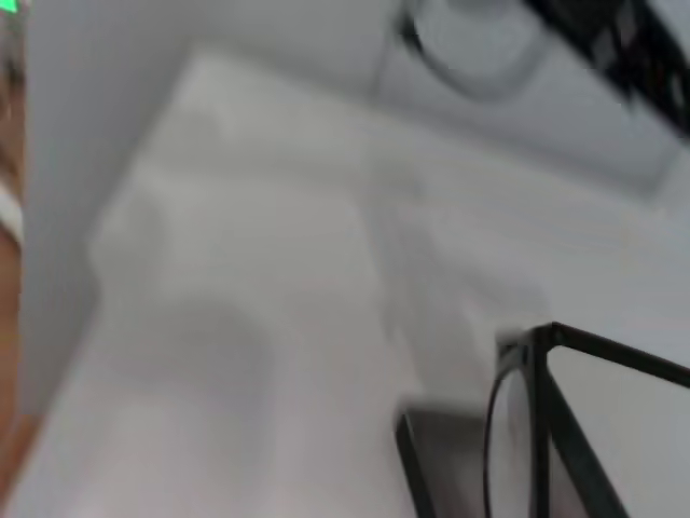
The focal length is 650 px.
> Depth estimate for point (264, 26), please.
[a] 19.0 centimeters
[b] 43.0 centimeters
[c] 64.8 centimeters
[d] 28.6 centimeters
[c] 64.8 centimeters
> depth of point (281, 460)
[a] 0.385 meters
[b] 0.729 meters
[a] 0.385 meters
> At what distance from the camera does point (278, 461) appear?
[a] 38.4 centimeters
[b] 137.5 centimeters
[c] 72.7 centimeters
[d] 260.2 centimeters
[a] 38.4 centimeters
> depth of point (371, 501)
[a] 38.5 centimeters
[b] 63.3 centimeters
[a] 38.5 centimeters
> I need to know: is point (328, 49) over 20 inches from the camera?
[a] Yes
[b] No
[a] Yes
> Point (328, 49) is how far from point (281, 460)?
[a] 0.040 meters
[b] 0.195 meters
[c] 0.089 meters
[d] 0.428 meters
[d] 0.428 meters
